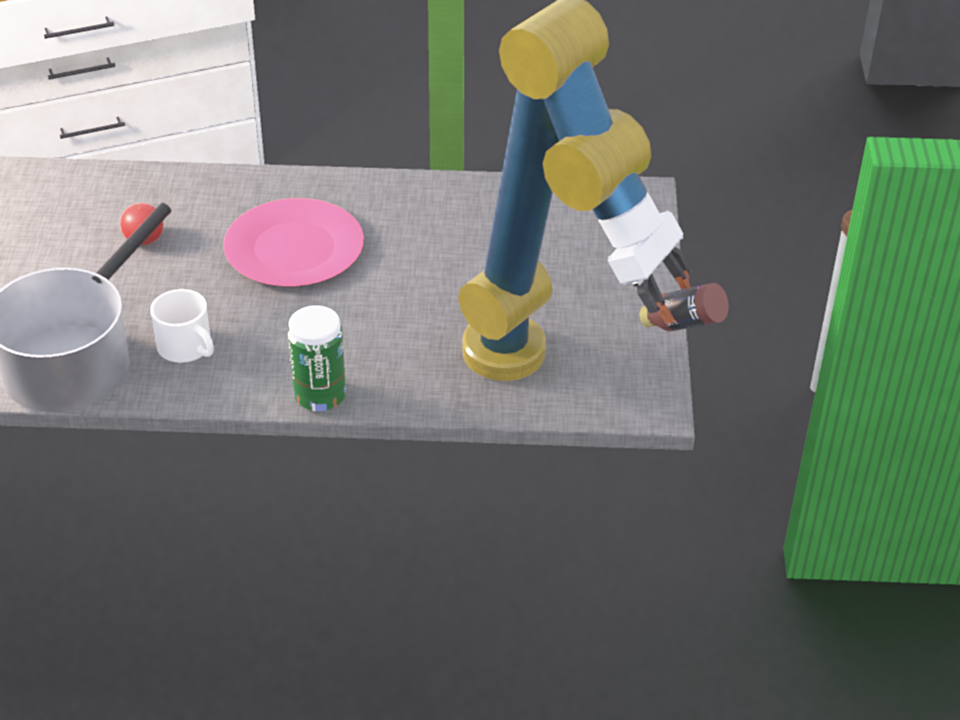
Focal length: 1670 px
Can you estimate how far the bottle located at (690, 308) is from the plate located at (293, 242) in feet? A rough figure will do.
About 3 ft, straight-line.

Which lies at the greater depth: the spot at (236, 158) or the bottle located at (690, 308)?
That would be the spot at (236, 158).

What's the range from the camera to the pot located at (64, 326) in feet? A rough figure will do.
Estimated at 9 ft.

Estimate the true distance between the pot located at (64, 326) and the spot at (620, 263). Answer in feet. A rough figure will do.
Estimated: 3 ft.

